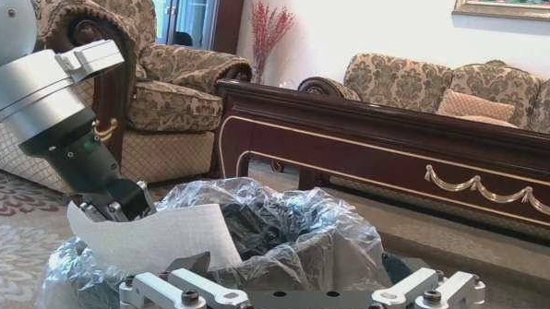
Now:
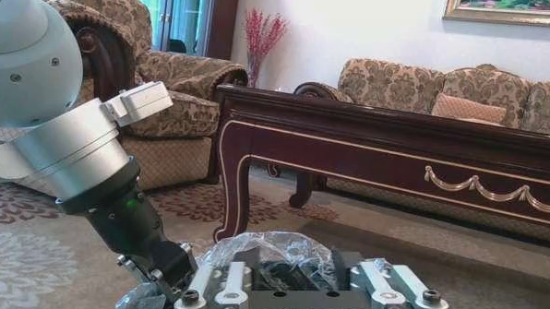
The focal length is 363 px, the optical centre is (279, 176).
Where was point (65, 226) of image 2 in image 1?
[64, 219]
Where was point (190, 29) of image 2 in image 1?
[197, 22]
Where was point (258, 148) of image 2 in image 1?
[258, 143]
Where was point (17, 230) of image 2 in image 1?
[17, 222]
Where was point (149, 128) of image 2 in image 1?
[150, 122]
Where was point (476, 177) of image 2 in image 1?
[478, 178]
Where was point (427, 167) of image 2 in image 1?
[428, 166]
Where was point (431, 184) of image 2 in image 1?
[431, 183]
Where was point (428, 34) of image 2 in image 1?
[437, 29]
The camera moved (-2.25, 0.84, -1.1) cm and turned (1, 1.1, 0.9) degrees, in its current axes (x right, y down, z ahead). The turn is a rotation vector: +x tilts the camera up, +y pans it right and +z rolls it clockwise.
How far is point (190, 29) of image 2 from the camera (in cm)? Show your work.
Match in image 1: (197, 22)
Lens distortion: small
Corrected for the turn = (197, 22) rotated by (-1, -1.1, -0.9) degrees = (188, 30)
Shift in x = 188 - 190 = -2 px, too small to triangulate
Depth ≈ 322.6 cm
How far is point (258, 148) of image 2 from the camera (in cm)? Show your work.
Match in image 1: (258, 143)
Lens distortion: small
Corrected for the turn = (258, 143) rotated by (-1, -1.1, -0.9) degrees = (251, 150)
Shift in x = 251 - 258 = -7 px, too small to triangulate
Depth ≈ 109.2 cm
